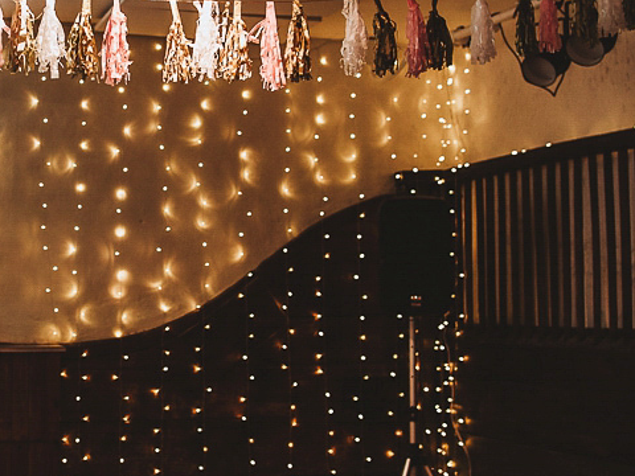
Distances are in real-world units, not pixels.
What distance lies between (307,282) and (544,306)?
1229 millimetres

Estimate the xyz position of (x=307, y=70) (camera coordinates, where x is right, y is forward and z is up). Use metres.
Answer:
(-0.05, 4.15, 0.71)

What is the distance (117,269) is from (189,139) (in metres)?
0.83

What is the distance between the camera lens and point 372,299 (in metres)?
5.53

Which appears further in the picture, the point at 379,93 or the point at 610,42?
the point at 379,93

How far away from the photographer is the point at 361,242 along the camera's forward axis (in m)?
5.55

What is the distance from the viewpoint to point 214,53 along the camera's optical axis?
4131 millimetres

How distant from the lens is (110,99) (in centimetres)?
517

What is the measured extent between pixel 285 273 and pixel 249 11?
143cm

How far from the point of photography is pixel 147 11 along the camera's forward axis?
16.1 ft

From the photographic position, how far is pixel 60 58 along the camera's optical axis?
389cm

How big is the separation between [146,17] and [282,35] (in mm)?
936

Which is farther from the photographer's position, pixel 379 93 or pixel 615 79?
pixel 379 93

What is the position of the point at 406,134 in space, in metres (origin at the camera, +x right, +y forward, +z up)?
(0.51, 5.86, 0.61)

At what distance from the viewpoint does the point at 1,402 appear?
446 centimetres

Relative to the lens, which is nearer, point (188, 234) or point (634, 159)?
point (634, 159)

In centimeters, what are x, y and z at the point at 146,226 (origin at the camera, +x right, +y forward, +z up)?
(-94, 520, 6)

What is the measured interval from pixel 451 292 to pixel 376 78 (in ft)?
4.90

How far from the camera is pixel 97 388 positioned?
491 cm

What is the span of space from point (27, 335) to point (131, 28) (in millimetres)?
1759

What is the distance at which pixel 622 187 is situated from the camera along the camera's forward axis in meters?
4.42
